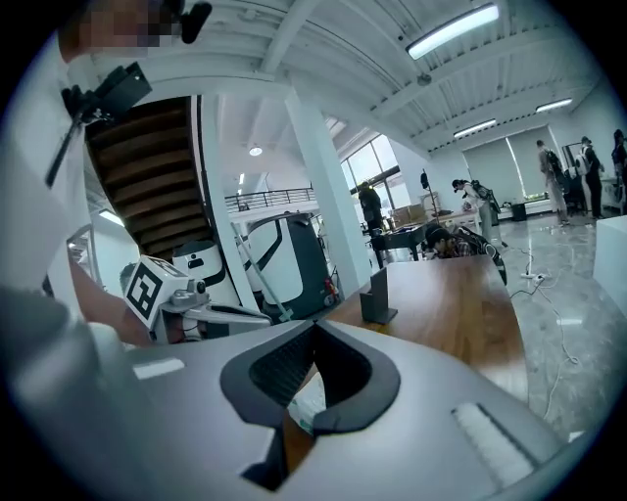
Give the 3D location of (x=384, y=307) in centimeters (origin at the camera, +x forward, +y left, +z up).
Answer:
(44.3, -22.8, -19.6)

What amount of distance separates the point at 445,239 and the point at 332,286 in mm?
1178

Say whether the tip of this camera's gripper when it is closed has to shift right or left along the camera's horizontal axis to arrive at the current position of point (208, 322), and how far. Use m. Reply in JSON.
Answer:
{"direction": "left", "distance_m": 0.112}

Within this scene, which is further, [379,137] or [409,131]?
[379,137]

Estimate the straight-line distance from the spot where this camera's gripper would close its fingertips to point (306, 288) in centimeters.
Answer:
133.2

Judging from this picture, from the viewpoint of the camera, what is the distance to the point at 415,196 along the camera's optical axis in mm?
4907

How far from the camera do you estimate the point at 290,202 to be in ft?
24.290

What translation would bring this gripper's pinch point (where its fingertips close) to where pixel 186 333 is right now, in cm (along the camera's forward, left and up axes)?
(1.6, 13.8, -4.3)

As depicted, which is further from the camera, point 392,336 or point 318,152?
point 318,152

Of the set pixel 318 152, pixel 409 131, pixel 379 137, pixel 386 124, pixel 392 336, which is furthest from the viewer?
pixel 379 137

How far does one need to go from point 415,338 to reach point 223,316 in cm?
41.1

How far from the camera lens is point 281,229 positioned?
1366 millimetres

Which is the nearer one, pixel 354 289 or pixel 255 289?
pixel 354 289

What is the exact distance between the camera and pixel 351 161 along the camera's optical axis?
6.991m

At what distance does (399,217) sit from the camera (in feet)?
16.324

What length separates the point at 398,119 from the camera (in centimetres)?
222.4

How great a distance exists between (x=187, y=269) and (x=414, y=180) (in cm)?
679.6

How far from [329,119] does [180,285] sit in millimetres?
6928

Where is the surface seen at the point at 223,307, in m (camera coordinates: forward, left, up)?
(0.194, 0.138, -0.090)

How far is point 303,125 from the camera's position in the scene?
1.139 meters

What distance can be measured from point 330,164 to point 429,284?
1114mm

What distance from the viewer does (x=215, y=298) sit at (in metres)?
1.328

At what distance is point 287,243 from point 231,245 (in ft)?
1.807

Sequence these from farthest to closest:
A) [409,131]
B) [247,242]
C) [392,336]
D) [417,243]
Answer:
[409,131], [247,242], [417,243], [392,336]

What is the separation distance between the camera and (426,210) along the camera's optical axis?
454.6cm

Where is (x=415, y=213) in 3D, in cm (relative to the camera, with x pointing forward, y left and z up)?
(469.6, -364.7, 125.5)

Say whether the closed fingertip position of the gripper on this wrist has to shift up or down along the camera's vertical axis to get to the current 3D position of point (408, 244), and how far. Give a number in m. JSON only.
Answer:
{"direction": "up", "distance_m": 0.093}
